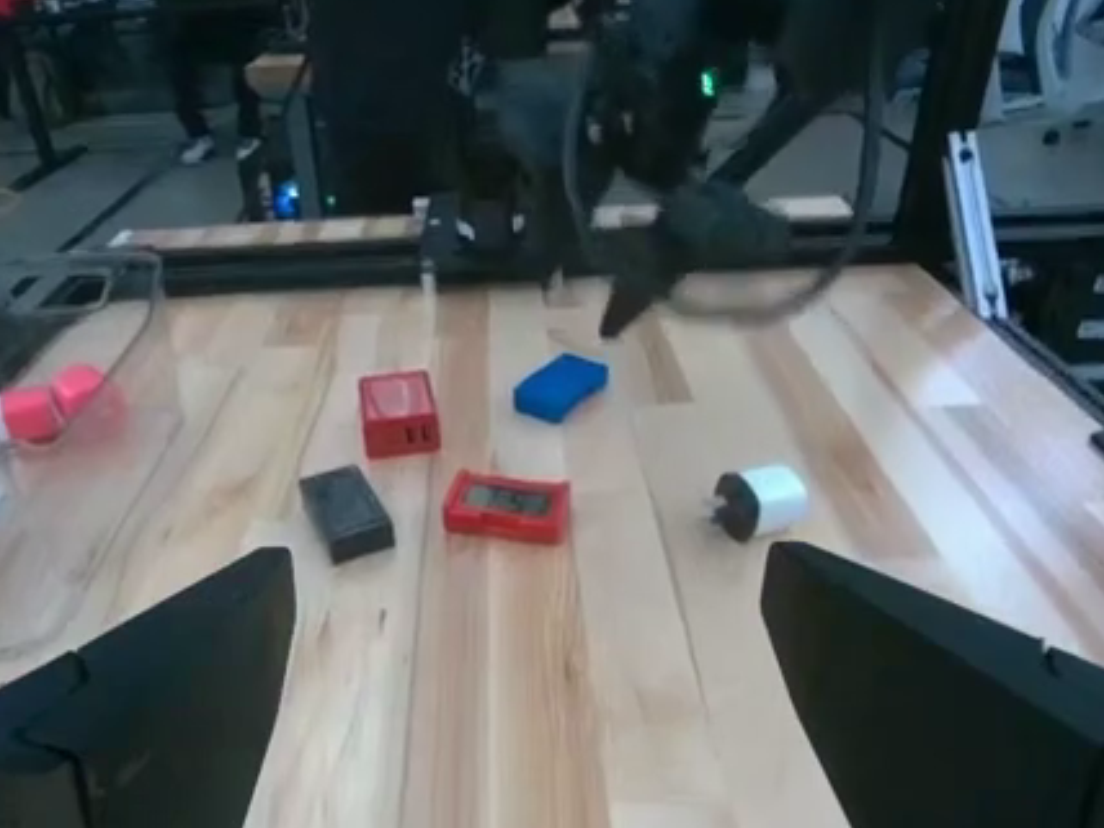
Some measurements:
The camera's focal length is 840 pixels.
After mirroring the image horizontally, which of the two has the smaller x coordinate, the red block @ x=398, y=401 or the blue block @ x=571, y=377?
The blue block.
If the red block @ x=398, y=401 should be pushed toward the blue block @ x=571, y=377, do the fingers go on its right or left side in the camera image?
Left.
